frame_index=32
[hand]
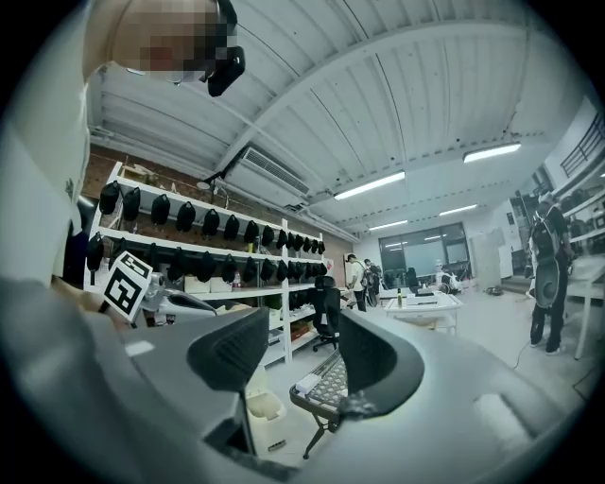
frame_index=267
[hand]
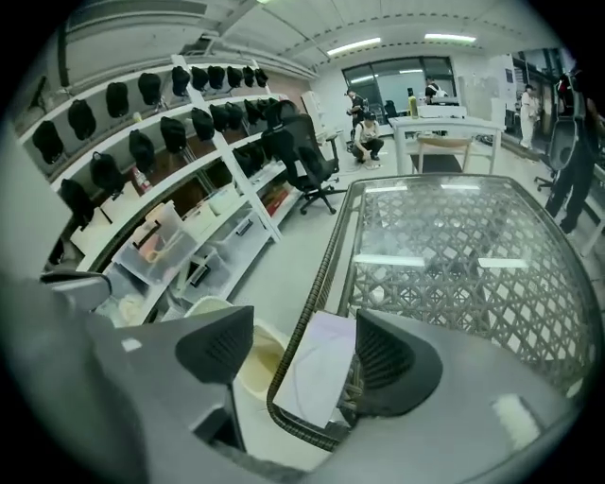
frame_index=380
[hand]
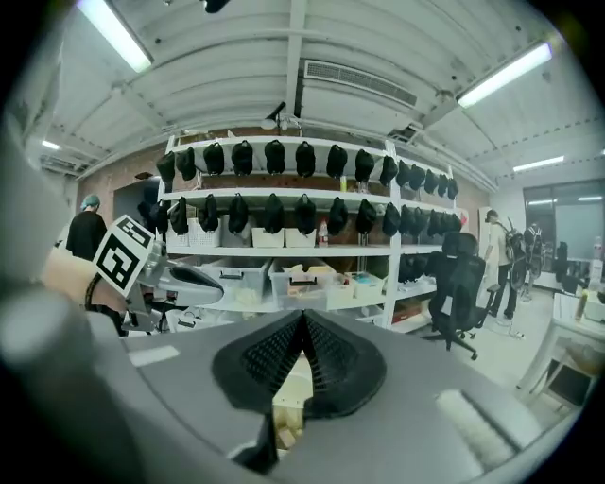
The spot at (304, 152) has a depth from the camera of 0.87 m.
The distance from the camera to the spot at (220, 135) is 1.44 m.
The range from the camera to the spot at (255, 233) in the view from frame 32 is 1.50 m.
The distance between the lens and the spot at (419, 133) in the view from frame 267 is 0.61 m.
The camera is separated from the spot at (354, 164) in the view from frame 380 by 1.24 m.
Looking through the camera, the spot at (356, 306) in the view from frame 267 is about 0.19 m away.
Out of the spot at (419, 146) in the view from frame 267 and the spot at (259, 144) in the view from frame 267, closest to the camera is the spot at (419, 146) in the view from frame 267.
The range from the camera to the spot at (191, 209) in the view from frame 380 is 1.33 m.
